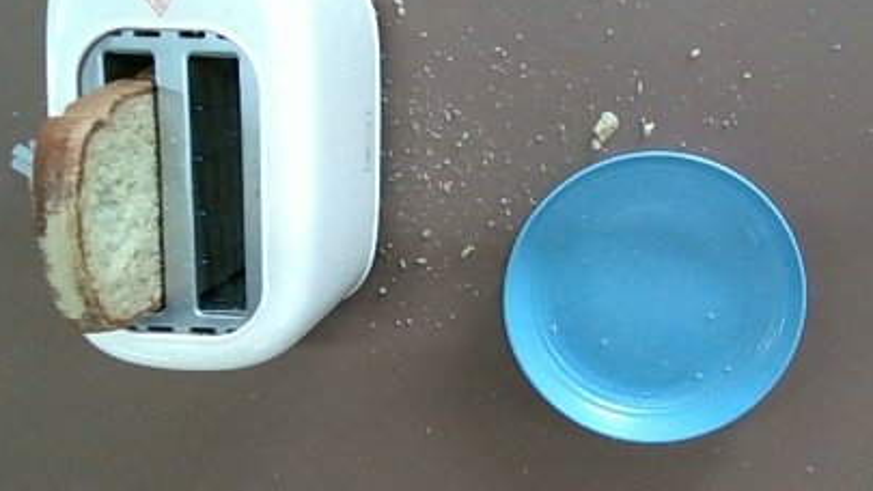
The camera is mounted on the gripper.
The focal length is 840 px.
Query: Is the blue plate at pixel x=656, y=285 more than 20 inches wide, edge to edge? Return a boolean.
Result: false
Query: Which is farther away in this picture, the bread at pixel x=95, y=177 or the blue plate at pixel x=656, y=285?
Result: It would be the blue plate.
